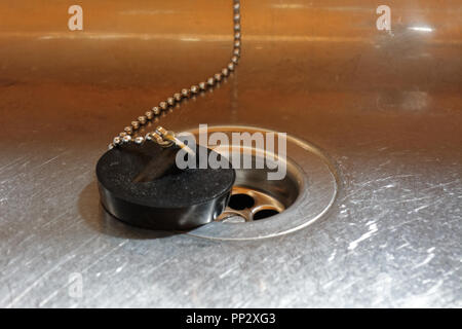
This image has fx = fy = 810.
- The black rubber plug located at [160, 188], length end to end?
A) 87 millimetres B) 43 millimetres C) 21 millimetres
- B)
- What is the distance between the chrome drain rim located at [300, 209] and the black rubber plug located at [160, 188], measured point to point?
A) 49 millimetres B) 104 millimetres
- A)
